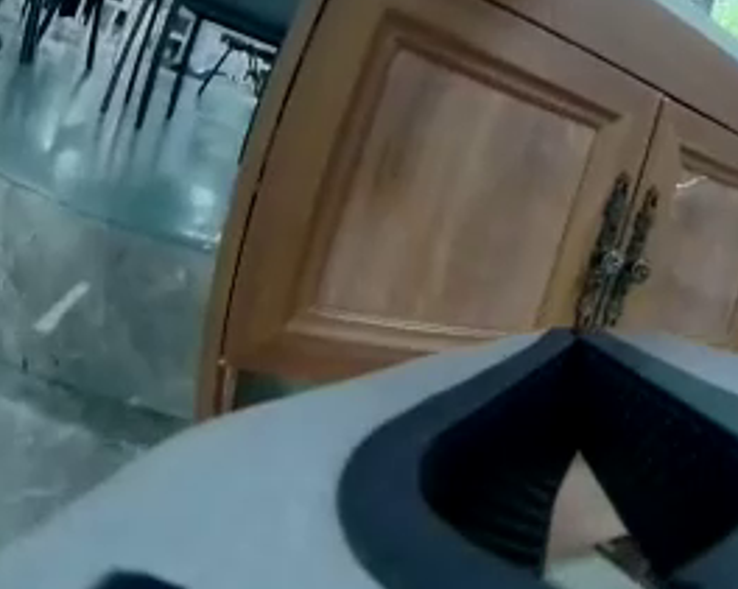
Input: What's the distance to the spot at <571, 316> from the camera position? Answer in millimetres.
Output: Maybe 339 mm.
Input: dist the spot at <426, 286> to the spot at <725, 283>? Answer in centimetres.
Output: That's roughly 34.1 cm.
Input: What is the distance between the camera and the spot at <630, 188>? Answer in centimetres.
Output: Roughly 29.5 cm from the viewpoint.
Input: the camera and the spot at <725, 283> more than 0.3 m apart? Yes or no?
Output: yes
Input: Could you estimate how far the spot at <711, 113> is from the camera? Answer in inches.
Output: Roughly 10.8 in from the viewpoint.
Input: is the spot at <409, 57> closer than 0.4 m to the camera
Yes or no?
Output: yes
